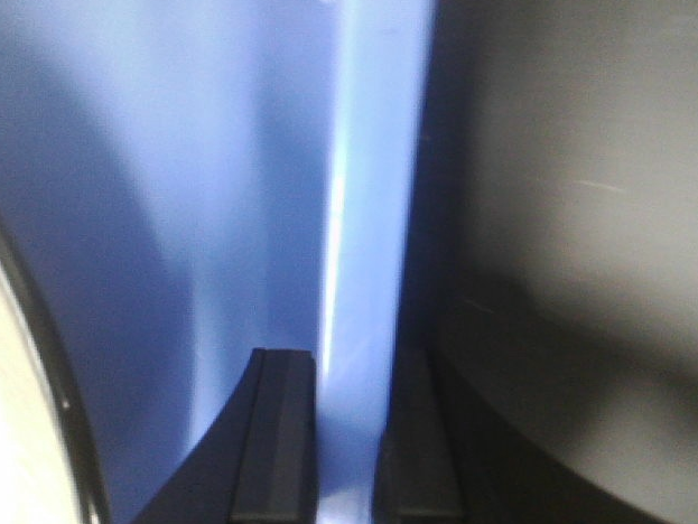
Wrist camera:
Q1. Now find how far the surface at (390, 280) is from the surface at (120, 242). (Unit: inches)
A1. 3.1 inches

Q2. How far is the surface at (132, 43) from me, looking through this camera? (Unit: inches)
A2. 4.9 inches

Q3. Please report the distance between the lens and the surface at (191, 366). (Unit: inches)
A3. 5.8 inches

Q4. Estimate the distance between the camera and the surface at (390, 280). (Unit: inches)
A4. 3.5 inches

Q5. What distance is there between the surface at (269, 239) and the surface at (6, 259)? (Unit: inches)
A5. 2.2 inches

